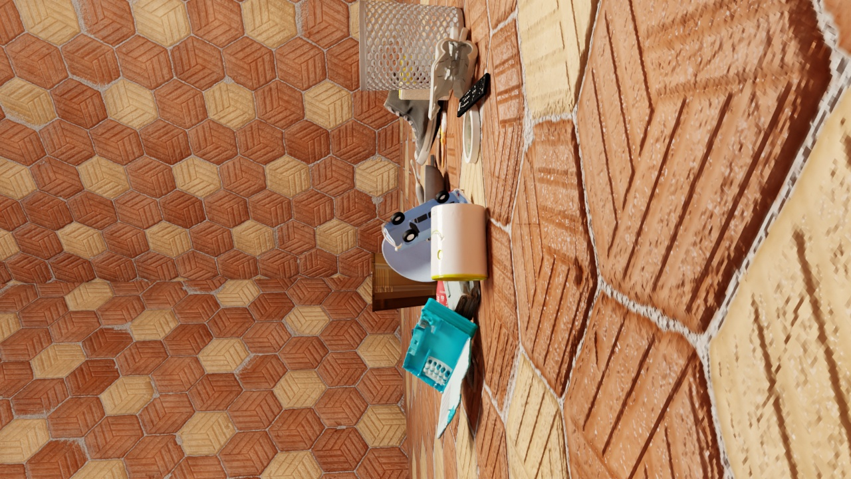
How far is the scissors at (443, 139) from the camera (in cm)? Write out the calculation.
Opposite edges: (443, 111), (442, 168)
Physical size parallel to the image plane ≈ 12.6 cm
Size in pixels = √((443 − 442)² + (168 − 111)²) = 57 px
Focal length ≈ 610 px
Depth = focal length × physical size ÷ size in pixels = 610 × 12.6 ÷ 57 = 134.8 cm
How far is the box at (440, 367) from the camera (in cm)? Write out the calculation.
Opposite edges: (466, 318), (436, 438)
Physical size parallel to the image plane ≈ 20.9 cm
Size in pixels = √((466 − 436)² + (438 − 318)²) = 124 px
Depth = focal length × physical size ÷ size in pixels = 610 × 20.9 ÷ 124 = 102.8 cm
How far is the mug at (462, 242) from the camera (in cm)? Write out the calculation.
Opposite edges: (458, 203), (458, 281)
Physical size parallel to the image plane ≈ 11.4 cm
Size in pixels = 281 − 203 = 78 px
Depth = focal length × physical size ÷ size in pixels = 610 × 11.4 ÷ 78 = 89.2 cm
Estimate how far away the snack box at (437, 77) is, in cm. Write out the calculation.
Opposite edges: (447, 50), (402, 99)
Physical size parallel to the image plane ≈ 13.5 cm
Size in pixels = √((447 − 402)² + (99 − 50)²) = 67 px
Depth = focal length × physical size ÷ size in pixels = 610 × 13.5 ÷ 67 = 122.9 cm
